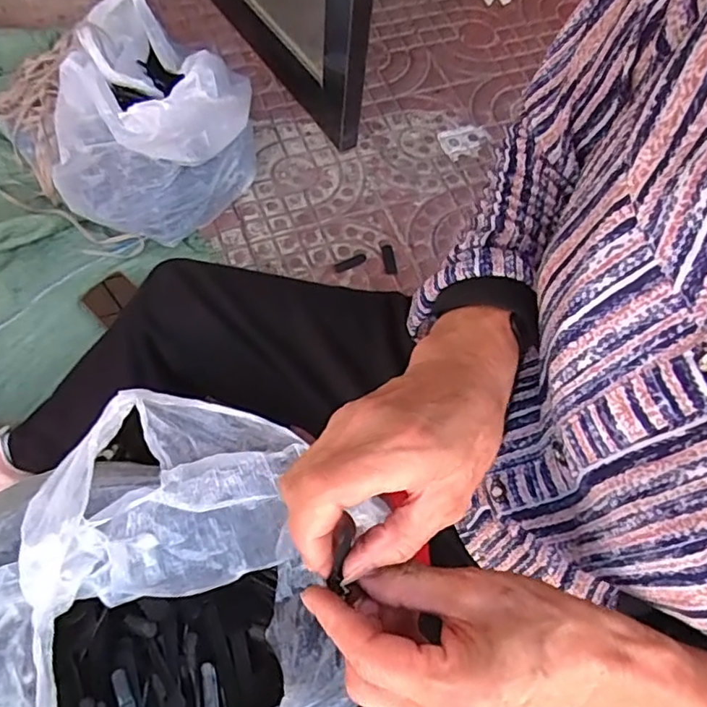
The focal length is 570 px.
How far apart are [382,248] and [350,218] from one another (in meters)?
0.09

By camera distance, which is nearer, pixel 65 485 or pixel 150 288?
pixel 65 485

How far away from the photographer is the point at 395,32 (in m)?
1.32

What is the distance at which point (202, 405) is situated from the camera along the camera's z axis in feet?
1.47

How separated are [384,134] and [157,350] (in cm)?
75.8

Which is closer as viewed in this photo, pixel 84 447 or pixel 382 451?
pixel 382 451

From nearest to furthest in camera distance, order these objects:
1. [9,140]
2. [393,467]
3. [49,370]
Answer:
[393,467] → [49,370] → [9,140]

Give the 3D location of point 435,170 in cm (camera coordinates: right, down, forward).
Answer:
(15.6, -34.9, 110.9)

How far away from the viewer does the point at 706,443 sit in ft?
0.68

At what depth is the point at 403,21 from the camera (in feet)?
4.40

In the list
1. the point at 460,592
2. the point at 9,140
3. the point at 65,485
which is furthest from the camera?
the point at 9,140

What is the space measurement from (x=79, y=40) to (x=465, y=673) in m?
1.05

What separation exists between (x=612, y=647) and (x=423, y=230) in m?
0.87

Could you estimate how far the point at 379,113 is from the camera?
46.43 inches

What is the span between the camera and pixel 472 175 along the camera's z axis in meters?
1.11

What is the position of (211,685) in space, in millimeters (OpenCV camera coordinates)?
(-101, 236, 401)

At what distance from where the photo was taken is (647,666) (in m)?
0.23

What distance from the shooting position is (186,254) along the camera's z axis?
0.93 metres

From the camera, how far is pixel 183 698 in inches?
15.79

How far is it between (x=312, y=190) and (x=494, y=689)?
953 mm

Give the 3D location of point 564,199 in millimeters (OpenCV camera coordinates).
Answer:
(127, -93, 352)

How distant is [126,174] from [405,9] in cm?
86.8
